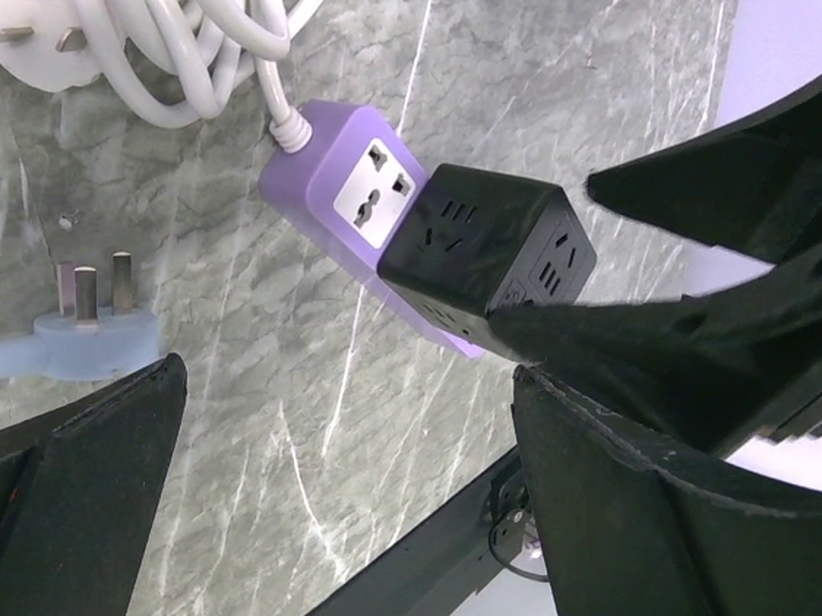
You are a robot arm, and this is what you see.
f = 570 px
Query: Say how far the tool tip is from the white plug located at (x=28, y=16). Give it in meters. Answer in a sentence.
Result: From the fingertips, the distance to the white plug located at (x=28, y=16) comes to 0.128 meters.
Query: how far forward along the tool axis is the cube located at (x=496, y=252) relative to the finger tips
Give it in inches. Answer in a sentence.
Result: The approach depth from the fingertips to the cube located at (x=496, y=252) is about 2.8 inches.
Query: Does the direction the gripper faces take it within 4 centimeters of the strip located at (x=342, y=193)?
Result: yep
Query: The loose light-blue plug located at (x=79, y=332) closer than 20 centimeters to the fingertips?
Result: yep
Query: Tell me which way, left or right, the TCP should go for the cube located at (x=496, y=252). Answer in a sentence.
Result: From the hand's current position, the cube located at (x=496, y=252) is to the right.
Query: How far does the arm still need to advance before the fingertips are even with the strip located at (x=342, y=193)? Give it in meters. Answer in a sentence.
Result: In the pointing direction, the distance still to close between the jaws and the strip located at (x=342, y=193) is 0.092 meters.
